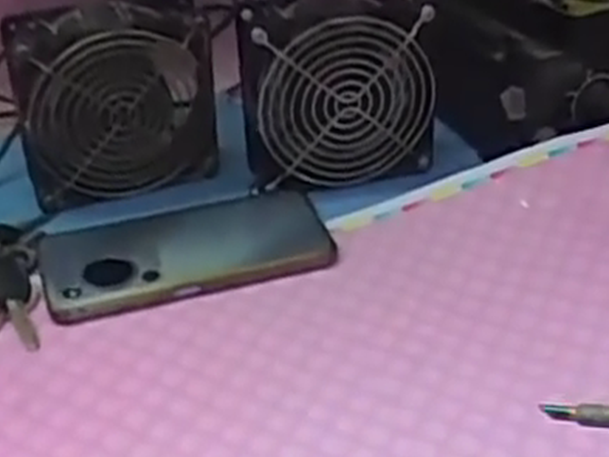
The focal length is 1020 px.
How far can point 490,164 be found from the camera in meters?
0.642

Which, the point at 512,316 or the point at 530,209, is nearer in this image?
the point at 512,316

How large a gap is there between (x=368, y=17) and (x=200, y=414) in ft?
0.836

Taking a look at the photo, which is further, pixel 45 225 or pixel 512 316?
pixel 45 225

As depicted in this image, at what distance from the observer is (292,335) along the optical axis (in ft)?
1.798

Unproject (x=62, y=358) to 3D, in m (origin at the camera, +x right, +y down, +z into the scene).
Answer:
(-0.126, 0.068, 0.536)

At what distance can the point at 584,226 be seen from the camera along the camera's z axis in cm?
59.8

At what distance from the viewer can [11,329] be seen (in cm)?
55.1

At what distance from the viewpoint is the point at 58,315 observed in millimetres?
561

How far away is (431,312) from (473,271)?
4.1 centimetres

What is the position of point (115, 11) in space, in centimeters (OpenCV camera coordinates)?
(-11.4, -13.1, 61.8)

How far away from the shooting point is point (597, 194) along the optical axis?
61.9 cm

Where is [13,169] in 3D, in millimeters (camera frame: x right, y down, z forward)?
(-188, -38, 666)

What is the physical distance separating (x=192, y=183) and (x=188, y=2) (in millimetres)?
115

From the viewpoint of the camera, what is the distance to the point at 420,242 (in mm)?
604

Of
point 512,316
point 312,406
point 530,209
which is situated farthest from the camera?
point 530,209

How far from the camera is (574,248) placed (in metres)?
0.583

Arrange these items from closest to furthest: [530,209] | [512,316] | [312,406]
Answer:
[312,406]
[512,316]
[530,209]

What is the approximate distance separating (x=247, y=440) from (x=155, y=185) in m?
0.220

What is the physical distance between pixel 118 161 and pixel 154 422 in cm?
20.4

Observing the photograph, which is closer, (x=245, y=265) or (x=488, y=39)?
(x=245, y=265)

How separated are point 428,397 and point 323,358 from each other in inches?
2.41

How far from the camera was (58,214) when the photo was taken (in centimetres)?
63.9
